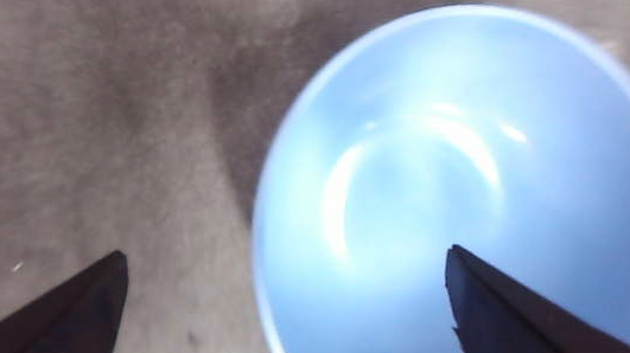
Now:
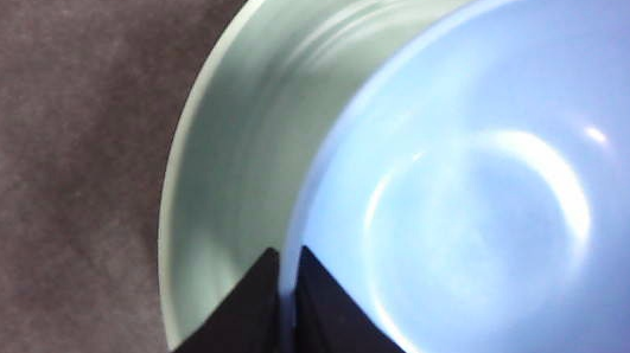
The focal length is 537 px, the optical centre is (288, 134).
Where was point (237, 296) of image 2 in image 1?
on the gripper
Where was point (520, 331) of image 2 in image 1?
out of view
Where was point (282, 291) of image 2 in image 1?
on the gripper
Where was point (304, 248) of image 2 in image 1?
on the gripper
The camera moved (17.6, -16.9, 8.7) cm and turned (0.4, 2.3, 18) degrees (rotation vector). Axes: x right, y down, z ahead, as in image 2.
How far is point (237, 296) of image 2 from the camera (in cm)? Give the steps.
Match in image 1: it moves with the camera, so can't triangulate
Depth ≈ 9.7 cm
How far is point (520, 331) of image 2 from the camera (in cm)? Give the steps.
Match in image 1: out of view, so can't triangulate
Depth ≈ 16.2 cm
